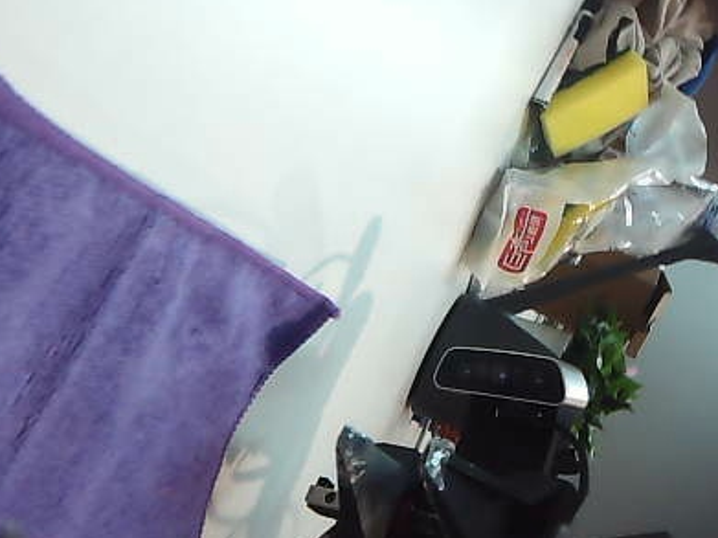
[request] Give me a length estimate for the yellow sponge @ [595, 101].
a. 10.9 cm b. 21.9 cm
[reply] a
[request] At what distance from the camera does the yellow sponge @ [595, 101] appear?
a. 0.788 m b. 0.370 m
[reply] a
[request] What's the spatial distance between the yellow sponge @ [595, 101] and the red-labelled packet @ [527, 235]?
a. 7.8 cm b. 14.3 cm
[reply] b
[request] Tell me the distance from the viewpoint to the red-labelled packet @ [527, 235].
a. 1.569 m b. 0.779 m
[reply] b
